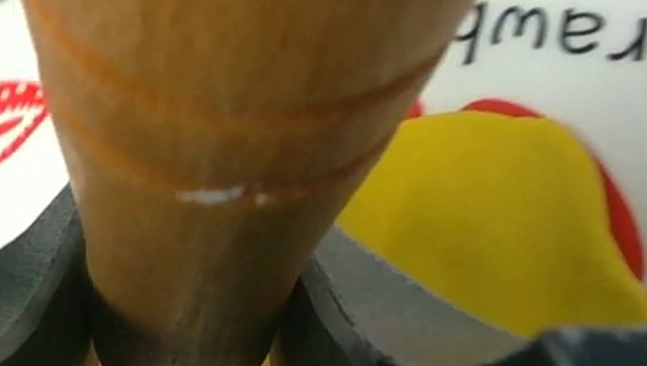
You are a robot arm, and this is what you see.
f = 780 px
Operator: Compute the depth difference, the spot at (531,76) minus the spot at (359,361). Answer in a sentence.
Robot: The spot at (531,76) sits 4.7 inches further back.
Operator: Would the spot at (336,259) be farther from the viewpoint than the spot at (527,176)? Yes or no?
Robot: No
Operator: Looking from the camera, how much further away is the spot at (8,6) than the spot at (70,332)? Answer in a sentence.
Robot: It's 6.2 inches farther away.
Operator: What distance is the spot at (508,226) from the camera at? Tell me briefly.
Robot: 6.8 inches.
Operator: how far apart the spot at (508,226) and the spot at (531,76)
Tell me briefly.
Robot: Roughly 1.6 inches in a straight line.
